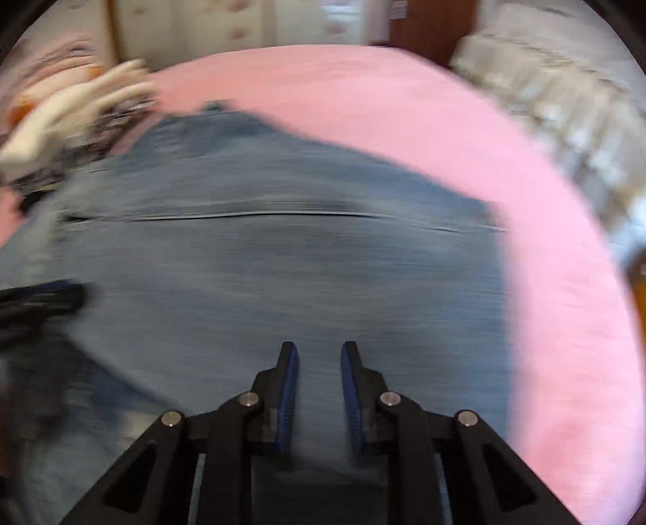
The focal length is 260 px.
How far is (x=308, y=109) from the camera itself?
0.298 m

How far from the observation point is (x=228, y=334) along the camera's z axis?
125 mm

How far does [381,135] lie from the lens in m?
0.251

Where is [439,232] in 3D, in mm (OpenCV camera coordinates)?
(78, -21, 161)

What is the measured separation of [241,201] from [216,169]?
0.052 metres

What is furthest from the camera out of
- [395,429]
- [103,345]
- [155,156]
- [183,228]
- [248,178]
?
[155,156]

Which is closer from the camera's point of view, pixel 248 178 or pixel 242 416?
pixel 242 416

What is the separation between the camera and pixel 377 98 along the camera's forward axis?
1.098ft

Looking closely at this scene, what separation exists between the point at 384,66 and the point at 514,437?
785 millimetres

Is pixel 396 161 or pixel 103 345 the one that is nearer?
pixel 103 345

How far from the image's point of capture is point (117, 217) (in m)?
0.179

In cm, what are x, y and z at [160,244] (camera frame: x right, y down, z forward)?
(-11.8, -1.5, 16.2)

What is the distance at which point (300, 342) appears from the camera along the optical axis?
0.121 m

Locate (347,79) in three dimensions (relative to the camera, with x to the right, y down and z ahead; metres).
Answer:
(0.047, -0.356, 0.409)

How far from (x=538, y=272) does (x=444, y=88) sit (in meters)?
0.493

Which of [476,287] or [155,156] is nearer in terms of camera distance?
[476,287]

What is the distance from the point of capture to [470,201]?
0.602 feet

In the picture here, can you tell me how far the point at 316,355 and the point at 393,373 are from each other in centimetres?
3.7

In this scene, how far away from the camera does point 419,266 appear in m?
0.145

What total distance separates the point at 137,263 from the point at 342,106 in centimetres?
30.5

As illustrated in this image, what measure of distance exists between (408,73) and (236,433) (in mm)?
732

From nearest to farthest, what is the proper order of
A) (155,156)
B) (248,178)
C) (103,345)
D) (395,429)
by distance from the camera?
(395,429)
(103,345)
(248,178)
(155,156)

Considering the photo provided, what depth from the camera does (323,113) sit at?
287 mm
